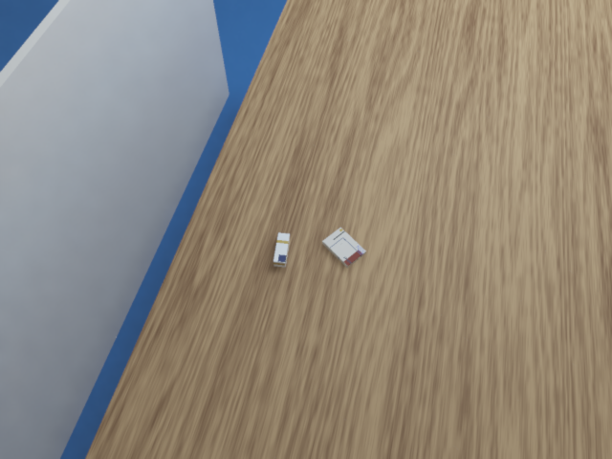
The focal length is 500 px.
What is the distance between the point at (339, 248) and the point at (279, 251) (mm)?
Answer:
~110 millimeters
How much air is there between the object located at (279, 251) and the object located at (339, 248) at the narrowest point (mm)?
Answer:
~60 millimeters
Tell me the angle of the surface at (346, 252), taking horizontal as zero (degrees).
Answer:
~0 deg
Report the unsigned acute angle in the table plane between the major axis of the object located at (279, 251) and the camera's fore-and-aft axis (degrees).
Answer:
~7 deg
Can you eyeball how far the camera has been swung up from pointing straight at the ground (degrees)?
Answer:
~31 deg
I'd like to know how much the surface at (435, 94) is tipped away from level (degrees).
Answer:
~0 deg
